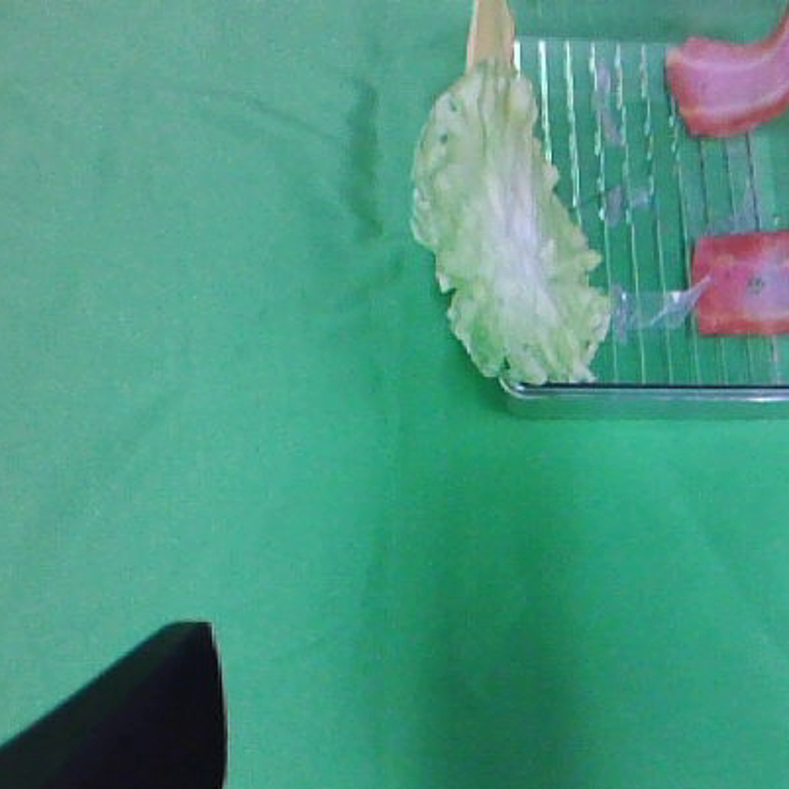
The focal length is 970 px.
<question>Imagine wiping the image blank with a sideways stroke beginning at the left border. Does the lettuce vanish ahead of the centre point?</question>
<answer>No</answer>
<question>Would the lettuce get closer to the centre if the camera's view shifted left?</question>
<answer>No</answer>
